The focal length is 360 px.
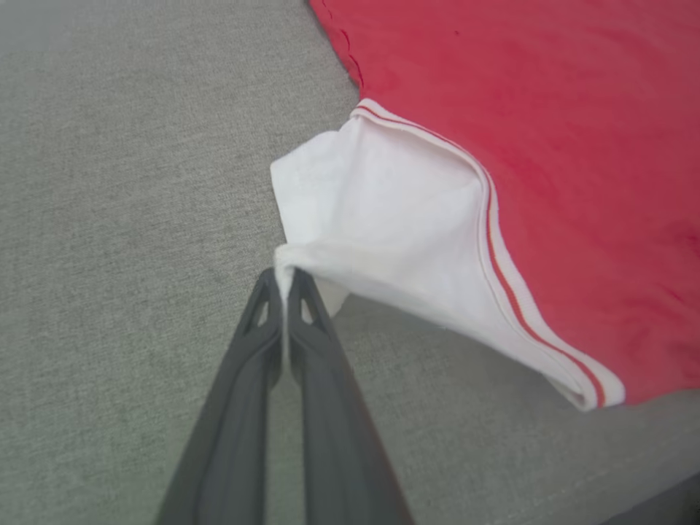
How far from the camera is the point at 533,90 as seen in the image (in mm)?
211

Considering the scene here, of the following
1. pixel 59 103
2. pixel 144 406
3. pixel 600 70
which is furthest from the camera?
pixel 600 70

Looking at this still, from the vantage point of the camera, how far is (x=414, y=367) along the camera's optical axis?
0.146m

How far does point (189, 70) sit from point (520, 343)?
0.755 ft

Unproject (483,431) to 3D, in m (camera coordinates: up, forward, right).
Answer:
(-0.063, 0.141, 0.049)

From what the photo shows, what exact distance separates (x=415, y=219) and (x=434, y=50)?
133 mm

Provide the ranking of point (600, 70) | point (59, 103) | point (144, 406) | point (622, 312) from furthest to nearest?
1. point (600, 70)
2. point (59, 103)
3. point (622, 312)
4. point (144, 406)

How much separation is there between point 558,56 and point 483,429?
0.728 feet

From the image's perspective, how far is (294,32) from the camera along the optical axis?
0.746ft

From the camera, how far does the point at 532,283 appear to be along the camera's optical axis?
0.513 feet

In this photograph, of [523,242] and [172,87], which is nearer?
[523,242]

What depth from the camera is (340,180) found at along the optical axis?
167 mm

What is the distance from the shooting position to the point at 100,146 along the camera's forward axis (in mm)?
174

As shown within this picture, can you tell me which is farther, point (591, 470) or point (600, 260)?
point (600, 260)

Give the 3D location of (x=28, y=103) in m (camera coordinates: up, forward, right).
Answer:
(0.099, 0.190, -0.199)

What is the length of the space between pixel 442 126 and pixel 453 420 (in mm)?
139

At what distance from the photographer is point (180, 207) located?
0.161 metres

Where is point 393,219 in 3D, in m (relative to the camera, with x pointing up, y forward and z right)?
(0.018, 0.156, 0.018)

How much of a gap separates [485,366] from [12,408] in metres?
0.188

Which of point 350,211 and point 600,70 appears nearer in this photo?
point 350,211

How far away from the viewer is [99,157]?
17.2cm

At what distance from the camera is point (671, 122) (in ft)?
0.672

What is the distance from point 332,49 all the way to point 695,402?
0.811ft
